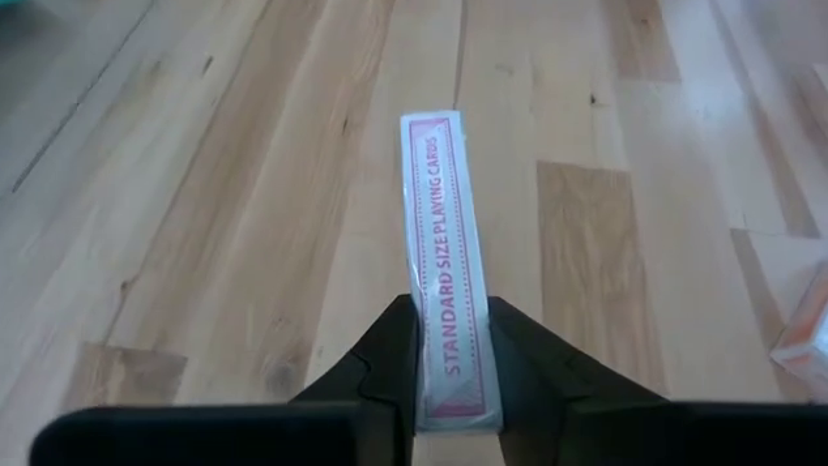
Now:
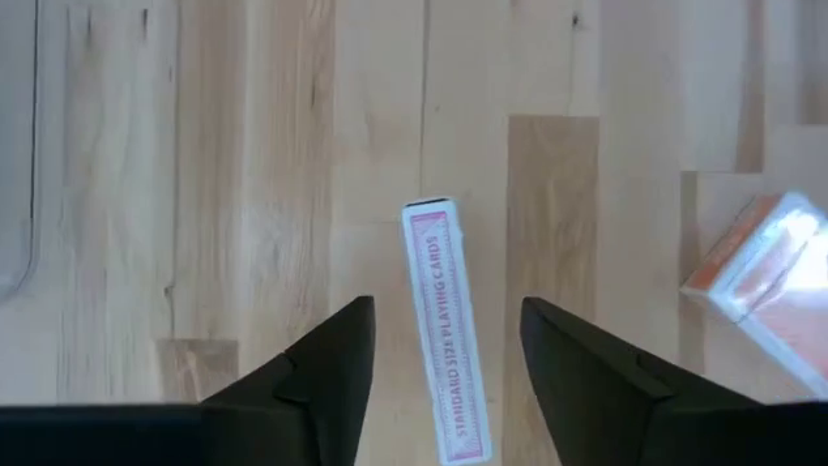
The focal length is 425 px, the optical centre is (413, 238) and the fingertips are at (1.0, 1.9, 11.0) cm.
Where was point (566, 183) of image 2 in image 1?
[603, 227]
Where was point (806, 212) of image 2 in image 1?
out of view
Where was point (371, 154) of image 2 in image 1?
[393, 178]
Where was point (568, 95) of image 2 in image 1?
[594, 153]
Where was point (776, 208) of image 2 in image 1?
out of view
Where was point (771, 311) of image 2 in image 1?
out of view
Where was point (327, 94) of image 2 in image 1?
[358, 125]
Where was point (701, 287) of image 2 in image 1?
[800, 341]
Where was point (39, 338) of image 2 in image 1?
out of view
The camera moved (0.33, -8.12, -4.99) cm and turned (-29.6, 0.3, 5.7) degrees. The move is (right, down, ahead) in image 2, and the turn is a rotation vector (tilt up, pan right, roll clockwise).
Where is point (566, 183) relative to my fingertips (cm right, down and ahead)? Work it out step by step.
Same point in image 1: (603, 227)
Lens distortion: small
Without the rotation = (603, 227) rotated by (29.6, -0.3, -5.7) degrees = (620, -42)
Parallax in y = -42 - 183 = -225 px
Pixels from centre = -42 - 238 = -280 px
Depth = (focal length * move down - pixels from centre * move ahead) / parallax = (425 * (-8.12) - (-280) * (-4.99)) / (-225) = (-3451 - 1397.2) / (-225) = -4848.2 / (-225) = 21.5 cm
Right of the camera = (x - centre x) * depth / focal length = (566 - 413) * 21.5 / 425 = 7.7 cm
Down from the camera = (y - centre y) * depth / focal length = (183 - 238) * 21.5 / 425 = -2.8 cm
Offset = (right, down, depth) - fingertips = (7.7, -2.8, 21.5) - (1.0, 1.9, 11.0) = (6.7, -4.7, 10.5) cm
Would the fingertips close on that exact spot? no
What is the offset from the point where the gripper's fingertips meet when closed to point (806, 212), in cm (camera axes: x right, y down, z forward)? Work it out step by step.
Same point in image 1: out of view, so can't triangulate
Depth: about 19.9 cm
Right of the camera: about 18.7 cm
Down from the camera: about -1.2 cm
Offset = (right, down, depth) - fingertips = (18.7, -1.2, 19.9) - (1.0, 1.9, 11.0) = (17.7, -3.1, 8.9) cm
Would the fingertips close on that exact spot? no
